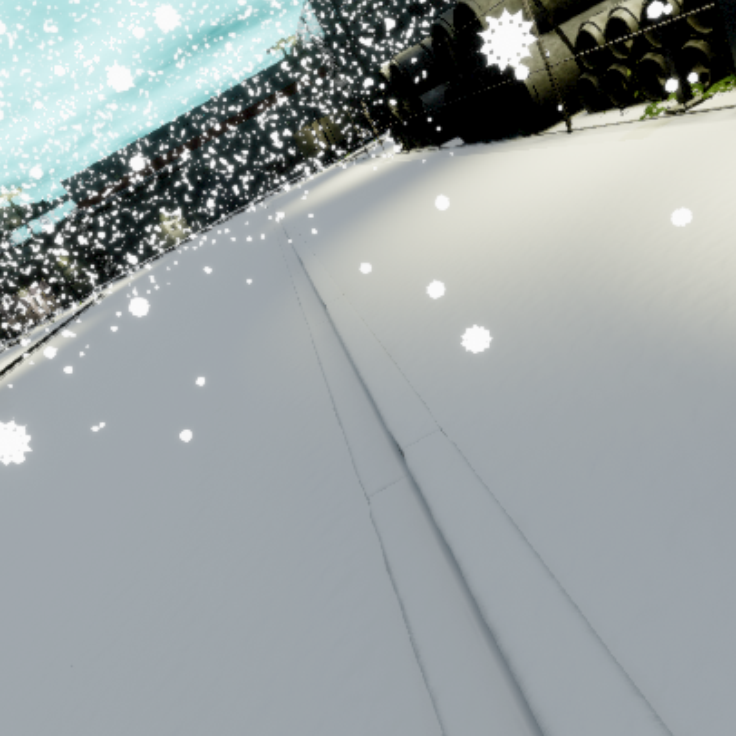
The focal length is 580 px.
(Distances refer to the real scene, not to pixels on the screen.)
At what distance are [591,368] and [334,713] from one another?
8.78ft

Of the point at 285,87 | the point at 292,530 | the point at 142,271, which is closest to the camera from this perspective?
the point at 292,530

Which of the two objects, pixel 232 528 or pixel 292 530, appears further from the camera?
pixel 232 528

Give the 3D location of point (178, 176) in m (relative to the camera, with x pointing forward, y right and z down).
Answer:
(61.09, -20.53, -20.72)

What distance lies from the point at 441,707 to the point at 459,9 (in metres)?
16.4

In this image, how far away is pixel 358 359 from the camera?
6.27 meters

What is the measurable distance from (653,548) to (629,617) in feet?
1.19

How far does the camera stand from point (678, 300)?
4343 mm

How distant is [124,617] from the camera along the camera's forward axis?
4634mm

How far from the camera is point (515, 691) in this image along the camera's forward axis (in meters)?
2.59

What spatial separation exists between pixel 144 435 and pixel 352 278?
4149mm

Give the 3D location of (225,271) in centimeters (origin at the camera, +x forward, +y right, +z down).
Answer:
(2147, -538, -368)

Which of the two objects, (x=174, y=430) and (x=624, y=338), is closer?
(x=624, y=338)

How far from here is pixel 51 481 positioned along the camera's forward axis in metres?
8.78

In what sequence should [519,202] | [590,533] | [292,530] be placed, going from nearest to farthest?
[590,533] → [292,530] → [519,202]

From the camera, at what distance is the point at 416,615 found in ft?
10.5

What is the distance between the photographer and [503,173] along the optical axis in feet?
37.4

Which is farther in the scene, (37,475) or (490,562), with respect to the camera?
(37,475)

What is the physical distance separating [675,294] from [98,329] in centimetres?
2521

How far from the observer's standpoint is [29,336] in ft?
135

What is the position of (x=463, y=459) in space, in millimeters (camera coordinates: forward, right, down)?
(3840, 613, 590)

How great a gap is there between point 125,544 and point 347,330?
345cm

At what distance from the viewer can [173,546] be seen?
17.3ft
